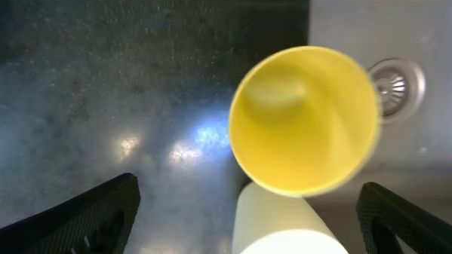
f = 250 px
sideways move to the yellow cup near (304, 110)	5 centimeters right
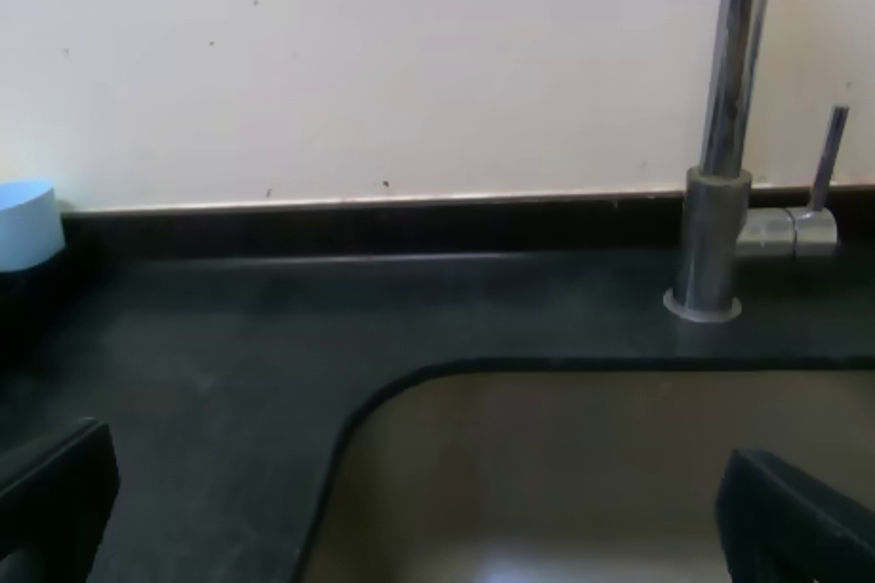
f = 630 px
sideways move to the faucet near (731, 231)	19 centimeters right
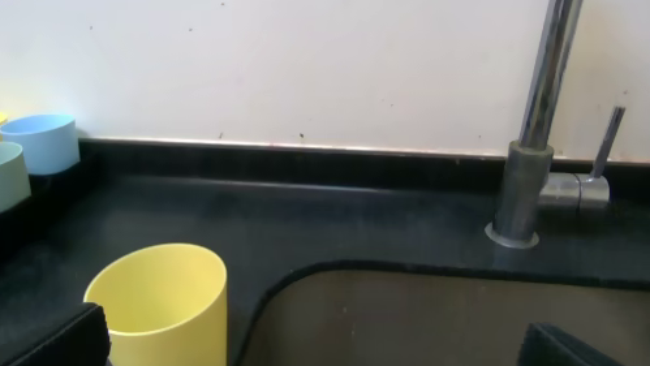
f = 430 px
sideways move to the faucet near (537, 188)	19 centimeters right
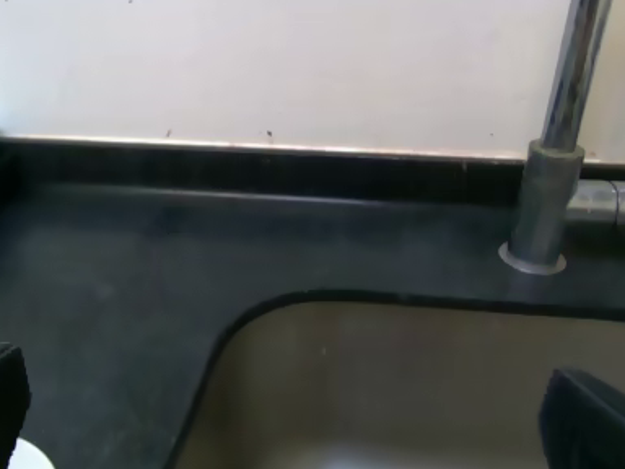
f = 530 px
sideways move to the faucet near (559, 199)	19 centimeters right
